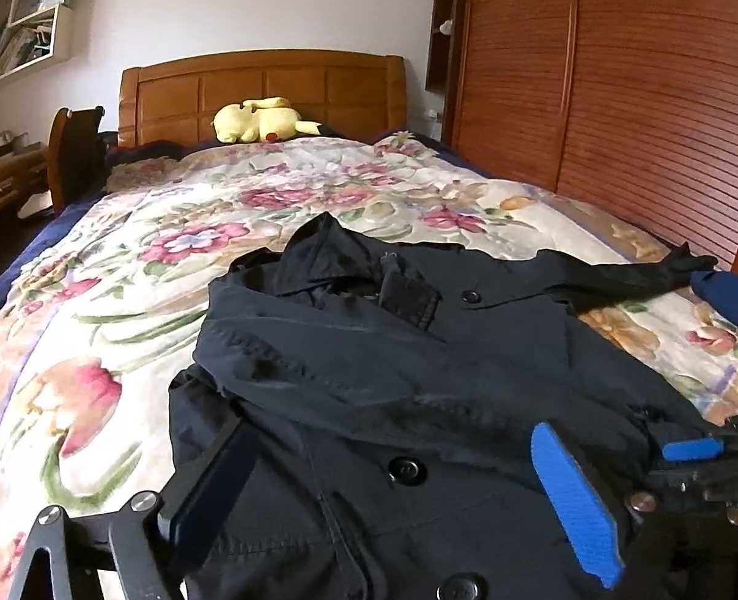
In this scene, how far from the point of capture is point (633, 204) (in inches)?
31.76

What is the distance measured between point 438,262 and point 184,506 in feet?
1.634

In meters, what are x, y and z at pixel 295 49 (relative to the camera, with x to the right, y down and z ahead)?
(-0.375, -1.220, 1.520)

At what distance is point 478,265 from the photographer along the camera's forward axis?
0.531 m

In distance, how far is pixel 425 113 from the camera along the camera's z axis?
193.9cm

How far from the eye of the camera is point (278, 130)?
4.734 feet

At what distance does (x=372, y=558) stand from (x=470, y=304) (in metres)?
0.336

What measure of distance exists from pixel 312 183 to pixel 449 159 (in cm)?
63.1

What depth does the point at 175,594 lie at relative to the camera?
4.5 centimetres

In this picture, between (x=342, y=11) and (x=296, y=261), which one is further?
(x=342, y=11)

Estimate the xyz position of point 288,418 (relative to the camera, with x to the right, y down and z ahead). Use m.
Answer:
(-0.060, 0.086, 0.264)

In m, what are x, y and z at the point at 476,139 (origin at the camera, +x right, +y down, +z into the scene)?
(0.443, -0.684, 1.453)

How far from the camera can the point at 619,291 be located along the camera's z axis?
490mm

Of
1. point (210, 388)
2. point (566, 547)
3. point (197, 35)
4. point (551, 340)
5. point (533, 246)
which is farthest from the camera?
point (197, 35)

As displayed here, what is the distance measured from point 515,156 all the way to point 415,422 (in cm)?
125.7

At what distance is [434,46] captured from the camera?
171.1 cm

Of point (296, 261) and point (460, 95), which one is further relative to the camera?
point (460, 95)

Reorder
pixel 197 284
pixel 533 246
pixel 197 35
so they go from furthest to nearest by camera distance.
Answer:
pixel 197 35 → pixel 533 246 → pixel 197 284

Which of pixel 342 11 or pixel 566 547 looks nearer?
pixel 566 547

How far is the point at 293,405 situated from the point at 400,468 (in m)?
0.089

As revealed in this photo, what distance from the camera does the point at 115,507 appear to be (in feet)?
0.628

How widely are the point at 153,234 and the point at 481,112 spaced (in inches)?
51.81

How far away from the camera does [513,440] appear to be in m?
0.255
